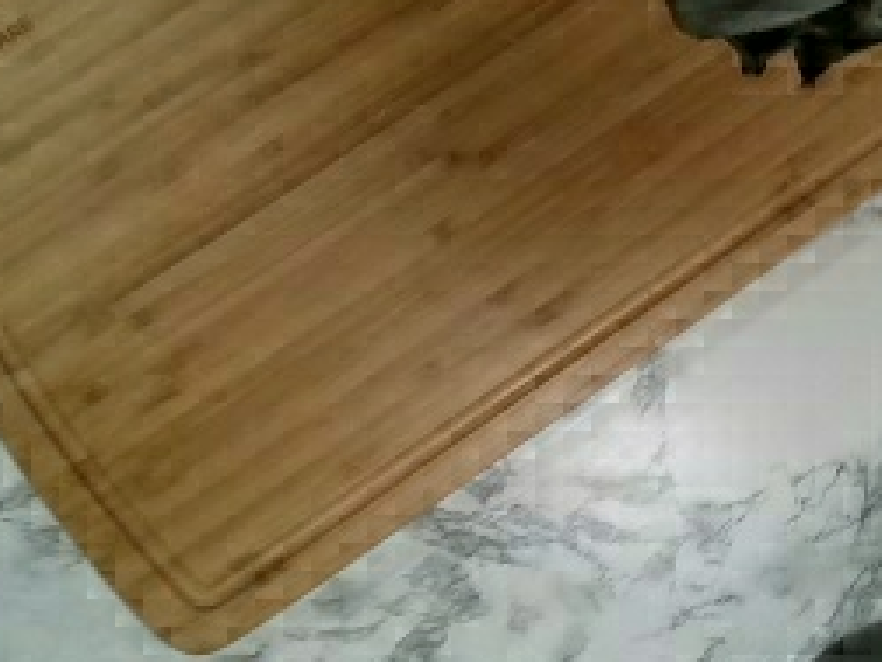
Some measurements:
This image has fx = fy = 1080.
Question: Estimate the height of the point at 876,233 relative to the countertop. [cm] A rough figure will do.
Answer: 0 centimeters

